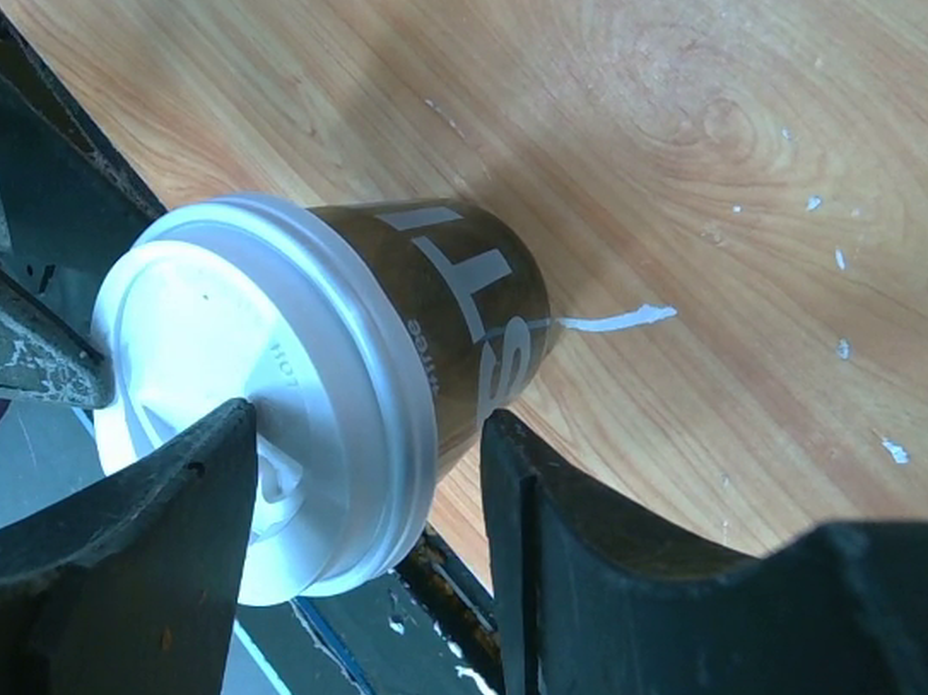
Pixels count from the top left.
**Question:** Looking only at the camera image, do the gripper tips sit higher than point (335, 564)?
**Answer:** yes

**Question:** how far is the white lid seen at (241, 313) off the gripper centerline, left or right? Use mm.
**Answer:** 22 millimetres left

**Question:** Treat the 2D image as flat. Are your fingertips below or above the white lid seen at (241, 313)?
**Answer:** below

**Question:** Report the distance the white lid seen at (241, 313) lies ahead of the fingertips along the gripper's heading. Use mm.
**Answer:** about 6 millimetres

